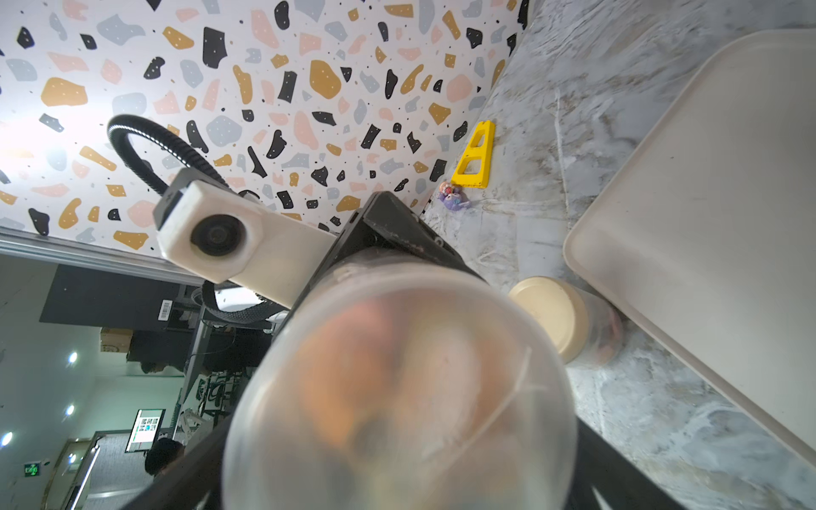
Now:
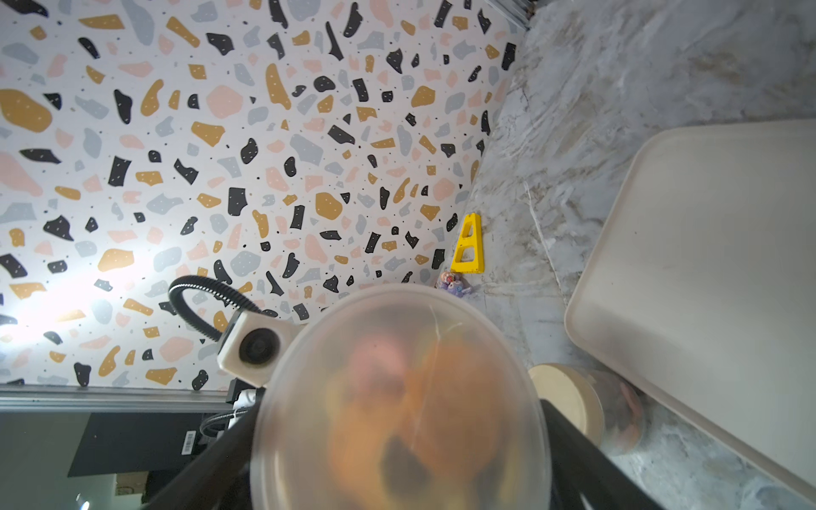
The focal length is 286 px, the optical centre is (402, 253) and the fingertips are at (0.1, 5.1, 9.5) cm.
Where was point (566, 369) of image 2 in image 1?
[562, 283]
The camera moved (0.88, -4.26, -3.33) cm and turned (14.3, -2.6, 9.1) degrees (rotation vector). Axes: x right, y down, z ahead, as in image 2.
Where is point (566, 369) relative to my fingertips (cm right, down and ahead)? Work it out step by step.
In image 1: (562, 283)
Lens distortion: small, but non-square pixels can throw off triangulation
Depth ≈ 29.3 cm
Right of the camera ≈ 16.9 cm
Down from the camera ≈ 11.2 cm
Offset = (right, down, depth) − fingertips = (16.9, 11.2, 29.3) − (0.1, 5.1, 9.5) = (16.8, 6.1, 19.8) cm
Is that point where the fingertips would close? no
